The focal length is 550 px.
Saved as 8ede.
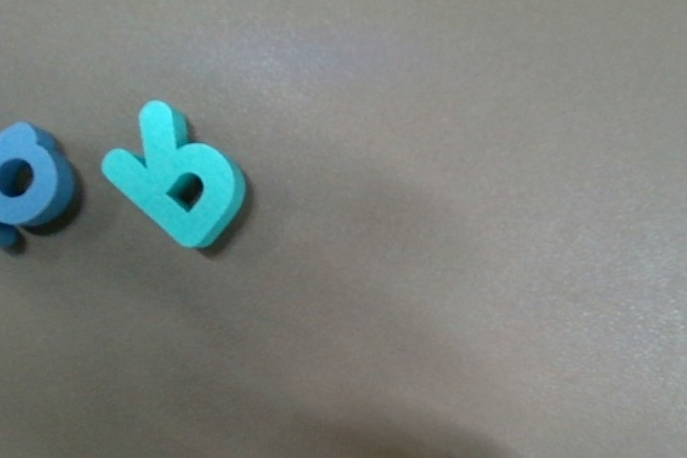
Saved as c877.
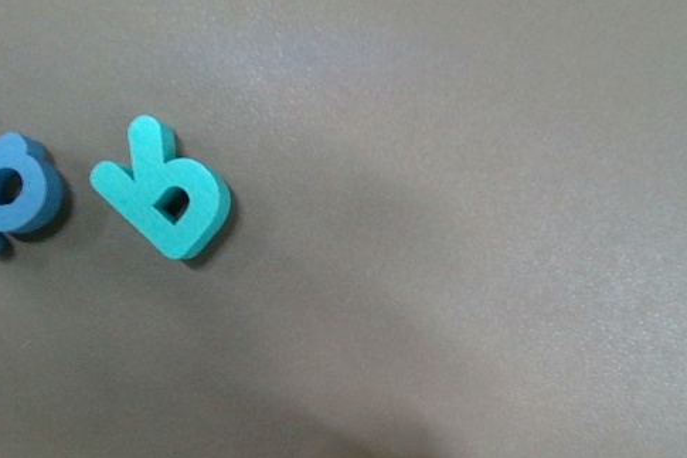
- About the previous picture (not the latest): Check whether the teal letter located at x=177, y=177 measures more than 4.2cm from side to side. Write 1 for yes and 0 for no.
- 0
